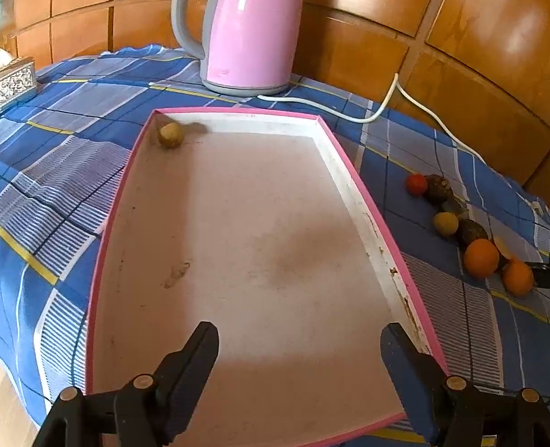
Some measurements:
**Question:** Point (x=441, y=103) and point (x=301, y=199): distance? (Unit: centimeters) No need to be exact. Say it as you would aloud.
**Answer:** Forty-three centimetres

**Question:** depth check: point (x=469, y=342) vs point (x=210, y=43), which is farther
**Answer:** Point (x=210, y=43)

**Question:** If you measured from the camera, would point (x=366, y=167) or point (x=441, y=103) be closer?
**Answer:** Point (x=366, y=167)

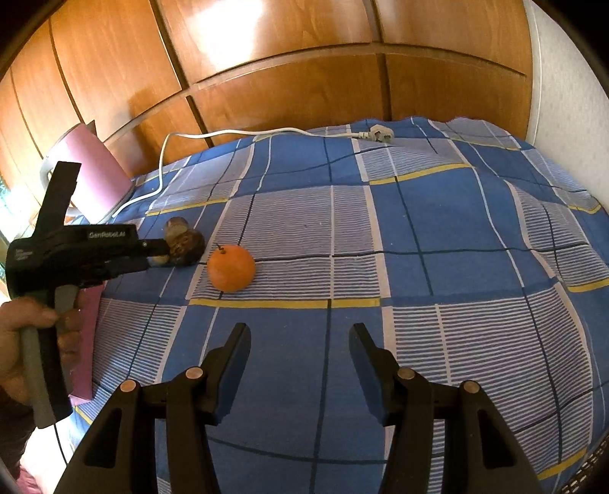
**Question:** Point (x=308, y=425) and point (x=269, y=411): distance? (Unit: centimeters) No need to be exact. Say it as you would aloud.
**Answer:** Three centimetres

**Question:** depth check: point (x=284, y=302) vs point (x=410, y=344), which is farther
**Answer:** Point (x=284, y=302)

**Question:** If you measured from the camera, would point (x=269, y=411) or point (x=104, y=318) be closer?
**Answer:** Point (x=269, y=411)

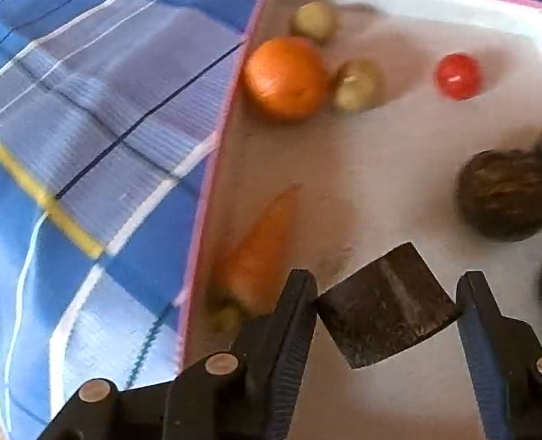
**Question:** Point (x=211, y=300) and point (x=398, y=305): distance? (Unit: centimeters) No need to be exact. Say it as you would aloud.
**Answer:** Six centimetres

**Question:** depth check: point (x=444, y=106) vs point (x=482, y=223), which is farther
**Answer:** Point (x=444, y=106)

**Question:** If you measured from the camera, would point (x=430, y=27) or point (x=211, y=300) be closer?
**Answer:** Point (x=211, y=300)

